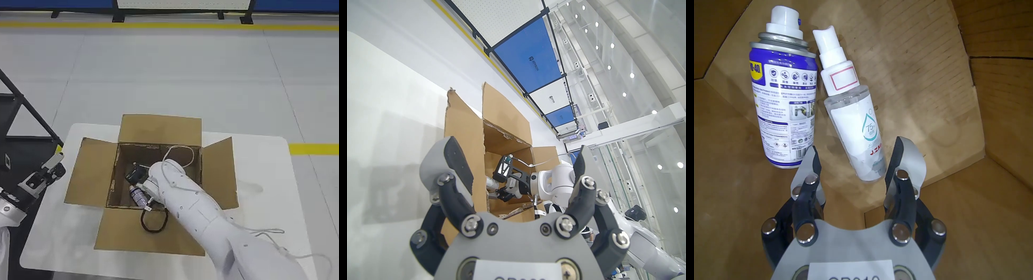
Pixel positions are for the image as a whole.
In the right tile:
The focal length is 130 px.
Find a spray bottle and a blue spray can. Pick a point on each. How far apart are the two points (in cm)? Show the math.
Spray bottle: pixel (853, 116), depth ≈ 9.9 cm
Blue spray can: pixel (783, 106), depth ≈ 9.2 cm
Gap in the image plane ≈ 5.0 cm
Depth gap = 9.9 - 9.2 = 0.7 cm
Total distance = sqrt(gap in the image plane^2 + depth gap^2) = sqrt(5.0^2 + 0.7^2) = 5.0 cm
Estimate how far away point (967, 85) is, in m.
0.13
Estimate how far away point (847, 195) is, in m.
0.21
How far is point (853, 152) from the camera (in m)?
0.12
